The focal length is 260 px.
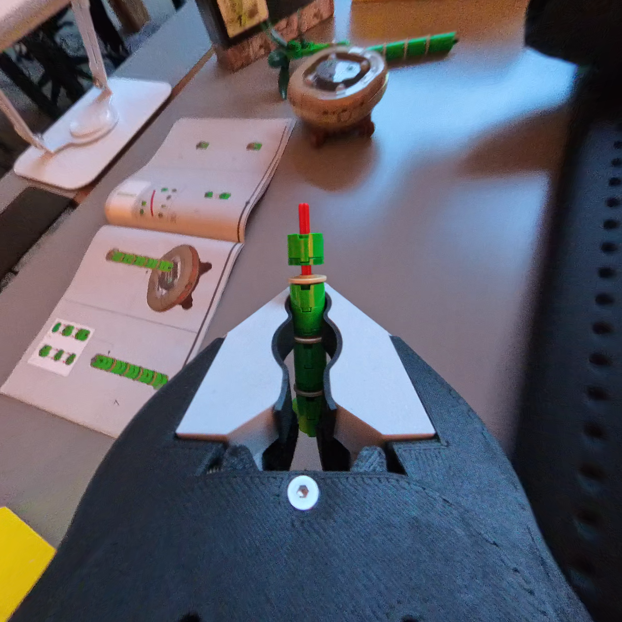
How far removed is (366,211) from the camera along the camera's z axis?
25.9 centimetres

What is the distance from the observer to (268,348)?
9.1 centimetres

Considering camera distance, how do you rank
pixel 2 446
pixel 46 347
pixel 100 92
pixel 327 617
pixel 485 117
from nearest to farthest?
pixel 327 617, pixel 2 446, pixel 46 347, pixel 485 117, pixel 100 92

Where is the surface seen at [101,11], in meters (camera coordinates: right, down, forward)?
(-1.289, -1.841, 1.604)

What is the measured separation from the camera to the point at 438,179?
0.259 meters

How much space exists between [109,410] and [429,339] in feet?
0.879

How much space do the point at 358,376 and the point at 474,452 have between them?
0.107 feet

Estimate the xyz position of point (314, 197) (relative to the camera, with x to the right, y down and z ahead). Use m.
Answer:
(0.003, -0.120, 0.276)

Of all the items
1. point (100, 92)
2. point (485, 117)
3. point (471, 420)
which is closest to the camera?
point (471, 420)

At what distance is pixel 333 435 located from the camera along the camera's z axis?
75mm

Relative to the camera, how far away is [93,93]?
431 mm

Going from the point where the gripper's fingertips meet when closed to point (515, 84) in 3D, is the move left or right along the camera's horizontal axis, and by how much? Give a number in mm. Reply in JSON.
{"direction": "right", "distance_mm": 230}

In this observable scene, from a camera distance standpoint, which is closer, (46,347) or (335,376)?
(335,376)

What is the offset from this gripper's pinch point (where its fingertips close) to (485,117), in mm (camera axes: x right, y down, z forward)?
(189, -194, 128)

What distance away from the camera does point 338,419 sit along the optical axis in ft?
0.231

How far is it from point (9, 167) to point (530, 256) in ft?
9.054

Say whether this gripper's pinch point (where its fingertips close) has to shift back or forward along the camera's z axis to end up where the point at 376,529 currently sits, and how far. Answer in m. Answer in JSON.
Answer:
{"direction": "back", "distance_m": 0.108}

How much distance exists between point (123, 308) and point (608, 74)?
51.3 centimetres

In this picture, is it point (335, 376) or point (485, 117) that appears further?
point (485, 117)

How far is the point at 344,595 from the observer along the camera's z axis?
0.128 ft

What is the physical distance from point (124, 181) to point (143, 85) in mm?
235

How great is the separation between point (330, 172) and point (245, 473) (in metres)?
0.300

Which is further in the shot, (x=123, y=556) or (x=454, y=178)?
(x=454, y=178)

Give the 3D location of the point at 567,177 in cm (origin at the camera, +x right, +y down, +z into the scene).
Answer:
(22.1, -11.5, 22.5)

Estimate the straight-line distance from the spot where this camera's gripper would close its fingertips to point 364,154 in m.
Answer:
0.217

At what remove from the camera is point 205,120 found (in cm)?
36.0

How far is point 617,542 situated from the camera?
12.8 centimetres
